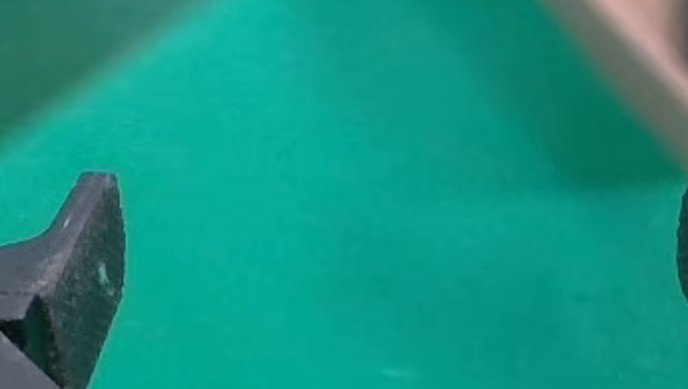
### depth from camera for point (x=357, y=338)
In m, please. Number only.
0.344

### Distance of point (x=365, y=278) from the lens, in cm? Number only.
34.9

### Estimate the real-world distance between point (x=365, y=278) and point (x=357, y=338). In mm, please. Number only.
24

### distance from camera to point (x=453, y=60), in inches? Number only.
14.3

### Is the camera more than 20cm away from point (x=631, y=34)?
Yes

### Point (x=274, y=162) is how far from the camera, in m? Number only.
0.368

